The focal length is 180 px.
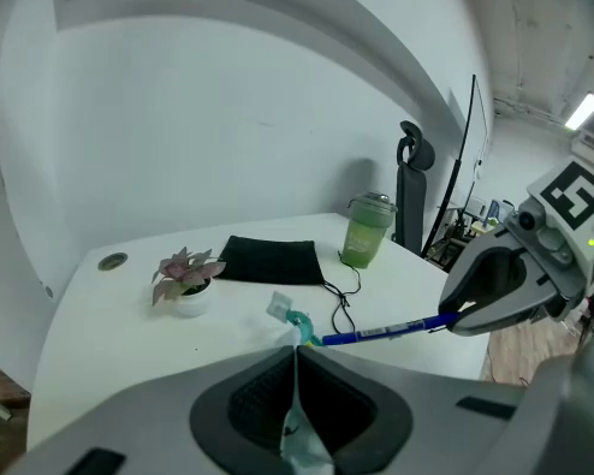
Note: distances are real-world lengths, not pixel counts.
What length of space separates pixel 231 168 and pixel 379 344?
0.543 m

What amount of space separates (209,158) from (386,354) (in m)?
0.573

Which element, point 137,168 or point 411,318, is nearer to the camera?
point 411,318

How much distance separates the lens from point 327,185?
0.739 metres

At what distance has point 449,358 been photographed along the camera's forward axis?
177 millimetres

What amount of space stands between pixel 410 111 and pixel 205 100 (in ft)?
3.565

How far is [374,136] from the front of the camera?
30.87 inches

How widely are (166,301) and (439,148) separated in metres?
1.937

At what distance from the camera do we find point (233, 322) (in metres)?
0.211

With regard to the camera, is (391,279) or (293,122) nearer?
(391,279)

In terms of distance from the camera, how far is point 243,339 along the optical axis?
0.627ft

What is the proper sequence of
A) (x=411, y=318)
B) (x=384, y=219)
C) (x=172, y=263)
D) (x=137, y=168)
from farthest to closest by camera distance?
(x=137, y=168)
(x=384, y=219)
(x=411, y=318)
(x=172, y=263)

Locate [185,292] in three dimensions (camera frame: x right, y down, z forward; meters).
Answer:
(-0.132, 0.063, 0.188)

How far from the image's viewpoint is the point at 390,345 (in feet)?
0.660

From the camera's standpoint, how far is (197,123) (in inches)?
15.76

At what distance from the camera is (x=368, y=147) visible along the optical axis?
2.588 feet

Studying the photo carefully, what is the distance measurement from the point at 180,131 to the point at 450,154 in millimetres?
2186

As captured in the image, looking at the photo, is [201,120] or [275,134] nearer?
[201,120]

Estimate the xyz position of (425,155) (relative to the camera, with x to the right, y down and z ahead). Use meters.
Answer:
(0.534, -0.355, 0.651)

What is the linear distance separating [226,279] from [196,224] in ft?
0.964

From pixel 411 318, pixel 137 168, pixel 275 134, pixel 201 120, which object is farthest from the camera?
pixel 275 134

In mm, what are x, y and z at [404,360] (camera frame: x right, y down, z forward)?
(139, 153, 180)

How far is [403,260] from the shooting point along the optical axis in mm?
430
